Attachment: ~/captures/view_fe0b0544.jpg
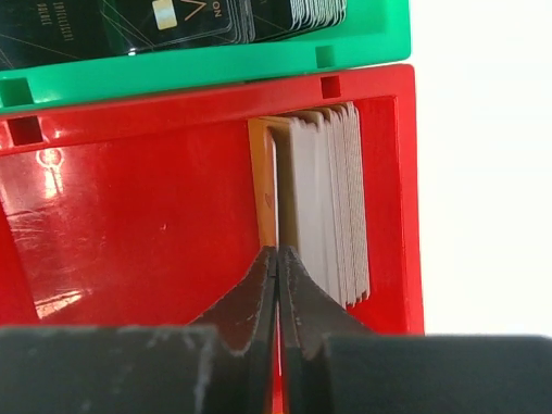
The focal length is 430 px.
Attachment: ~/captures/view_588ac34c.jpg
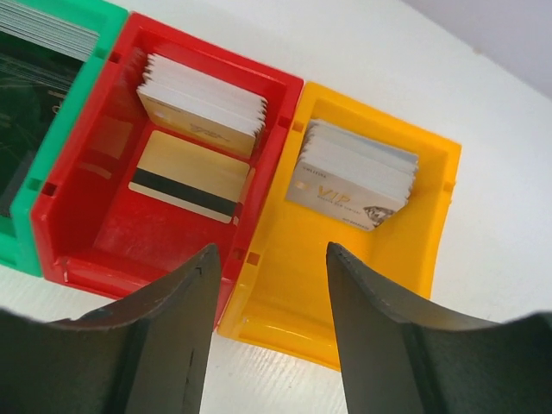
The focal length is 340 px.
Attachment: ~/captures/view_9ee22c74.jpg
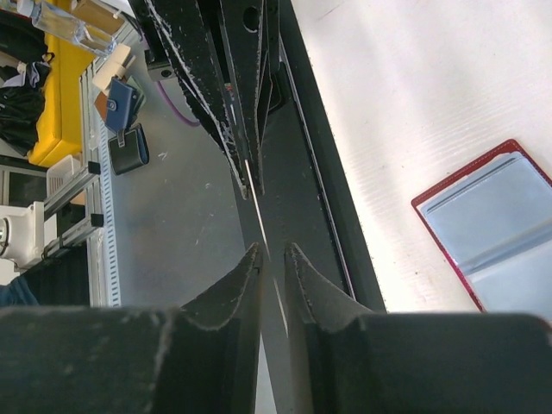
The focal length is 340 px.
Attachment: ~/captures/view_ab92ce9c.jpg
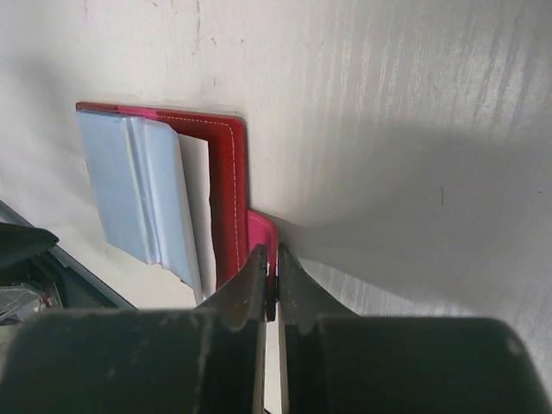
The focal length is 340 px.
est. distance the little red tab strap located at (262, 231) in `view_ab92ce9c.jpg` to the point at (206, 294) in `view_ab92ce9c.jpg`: 6.6 centimetres
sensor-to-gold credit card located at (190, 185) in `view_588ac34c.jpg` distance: 27.5 centimetres
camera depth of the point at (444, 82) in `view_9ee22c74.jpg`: 33.4 centimetres
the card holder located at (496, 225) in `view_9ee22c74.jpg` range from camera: 28.9 centimetres
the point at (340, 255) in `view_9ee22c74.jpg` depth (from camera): 38.5 centimetres
